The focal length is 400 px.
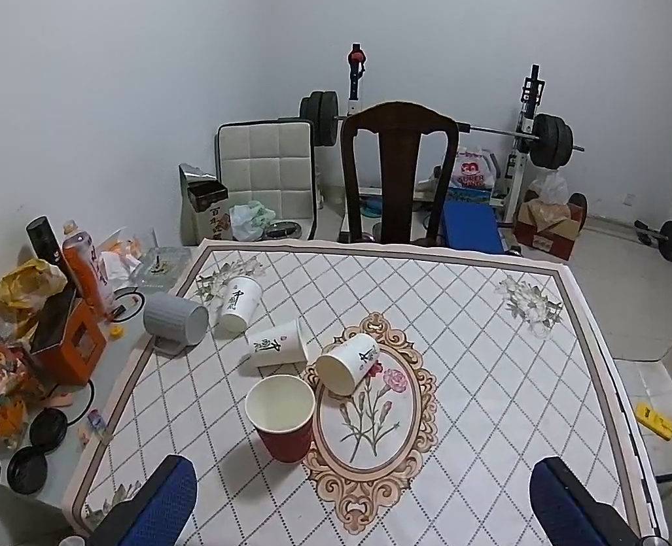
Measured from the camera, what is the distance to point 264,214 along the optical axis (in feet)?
5.30

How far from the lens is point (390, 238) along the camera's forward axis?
1587mm

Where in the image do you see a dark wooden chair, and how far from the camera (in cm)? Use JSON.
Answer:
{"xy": [398, 175], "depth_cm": 148.1}

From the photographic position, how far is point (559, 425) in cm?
54.9

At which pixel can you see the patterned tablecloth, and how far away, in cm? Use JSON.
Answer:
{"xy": [496, 410], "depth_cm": 58.1}

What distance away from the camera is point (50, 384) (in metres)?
0.65

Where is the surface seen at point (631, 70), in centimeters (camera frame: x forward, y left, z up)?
(189.8, -187.2, 147.0)

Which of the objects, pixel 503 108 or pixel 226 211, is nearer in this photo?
pixel 226 211

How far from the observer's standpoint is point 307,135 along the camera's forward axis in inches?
62.12

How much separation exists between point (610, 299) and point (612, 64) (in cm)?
156.6

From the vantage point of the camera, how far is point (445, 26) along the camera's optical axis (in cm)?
203.0

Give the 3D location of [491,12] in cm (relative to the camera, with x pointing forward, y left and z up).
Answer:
(191.7, -86.7, 161.3)

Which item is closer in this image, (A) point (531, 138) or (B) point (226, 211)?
(B) point (226, 211)

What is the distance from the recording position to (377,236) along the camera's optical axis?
5.893 ft

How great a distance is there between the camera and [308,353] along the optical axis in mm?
695

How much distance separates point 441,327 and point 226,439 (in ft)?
1.43

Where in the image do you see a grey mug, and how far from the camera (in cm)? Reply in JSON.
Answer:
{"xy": [174, 322], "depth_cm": 68.0}

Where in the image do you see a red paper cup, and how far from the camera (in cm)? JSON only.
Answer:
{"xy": [282, 417], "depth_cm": 47.4}

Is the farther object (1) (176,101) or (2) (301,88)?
(2) (301,88)

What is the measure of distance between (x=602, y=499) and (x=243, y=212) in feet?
4.82

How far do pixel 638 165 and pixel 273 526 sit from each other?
3.15 meters
